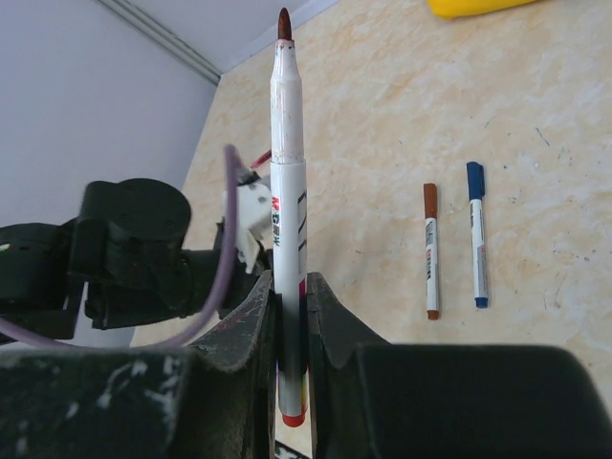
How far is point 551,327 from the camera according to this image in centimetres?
27.6

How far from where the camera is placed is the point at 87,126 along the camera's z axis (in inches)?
31.08

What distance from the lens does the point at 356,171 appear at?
1.582ft

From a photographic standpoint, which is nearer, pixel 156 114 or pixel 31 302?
pixel 31 302

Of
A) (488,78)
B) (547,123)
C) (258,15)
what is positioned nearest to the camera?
(547,123)

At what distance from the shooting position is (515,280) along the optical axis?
0.30 metres

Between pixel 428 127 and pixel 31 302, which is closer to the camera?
pixel 31 302

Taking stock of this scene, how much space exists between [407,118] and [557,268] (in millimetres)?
245

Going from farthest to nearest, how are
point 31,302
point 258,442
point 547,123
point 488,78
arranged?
point 488,78
point 547,123
point 31,302
point 258,442

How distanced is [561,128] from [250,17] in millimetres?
702

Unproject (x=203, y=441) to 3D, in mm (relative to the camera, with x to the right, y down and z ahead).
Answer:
(-11, 23, 41)

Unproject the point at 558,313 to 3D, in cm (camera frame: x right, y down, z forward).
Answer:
(18.9, 6.0, 27.6)

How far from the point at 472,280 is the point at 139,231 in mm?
274

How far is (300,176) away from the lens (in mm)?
103

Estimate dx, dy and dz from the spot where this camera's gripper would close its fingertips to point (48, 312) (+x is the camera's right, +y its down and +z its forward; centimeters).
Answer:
(-17.5, 3.5, 10.9)

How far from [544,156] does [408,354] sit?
0.36m

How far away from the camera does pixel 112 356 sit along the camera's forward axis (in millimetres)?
35

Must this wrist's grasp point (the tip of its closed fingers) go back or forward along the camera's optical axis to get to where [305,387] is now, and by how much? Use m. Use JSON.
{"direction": "back", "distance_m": 0.023}

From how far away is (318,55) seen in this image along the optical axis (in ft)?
2.14

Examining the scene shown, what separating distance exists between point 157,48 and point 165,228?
2.743 feet

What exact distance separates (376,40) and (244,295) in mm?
438

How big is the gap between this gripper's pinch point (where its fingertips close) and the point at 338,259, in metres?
0.30

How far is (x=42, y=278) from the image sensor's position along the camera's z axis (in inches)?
10.22

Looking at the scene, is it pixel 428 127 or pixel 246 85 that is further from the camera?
pixel 246 85

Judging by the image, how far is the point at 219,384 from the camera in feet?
0.14

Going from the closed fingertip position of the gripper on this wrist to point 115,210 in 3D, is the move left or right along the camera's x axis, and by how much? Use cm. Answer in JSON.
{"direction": "left", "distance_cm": 12.0}

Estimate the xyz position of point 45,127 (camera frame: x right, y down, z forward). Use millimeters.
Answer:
(-518, -208, 736)
